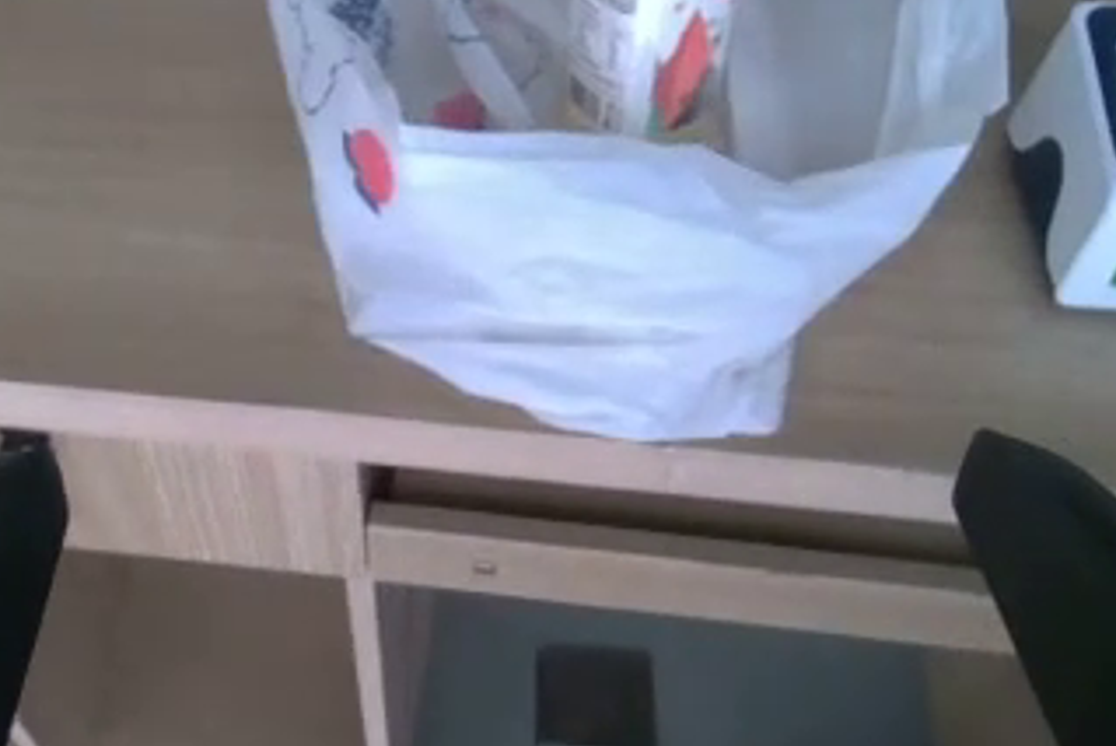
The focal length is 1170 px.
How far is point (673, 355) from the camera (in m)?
0.399
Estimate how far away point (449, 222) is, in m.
0.380
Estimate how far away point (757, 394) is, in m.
0.415
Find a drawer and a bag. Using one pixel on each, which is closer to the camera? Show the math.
Drawer: pixel (253, 509), depth ≈ 52.4 cm
Bag: pixel (596, 274), depth ≈ 38.4 cm
Compare the depths: 38.4 < 52.4
Closer to the camera: bag
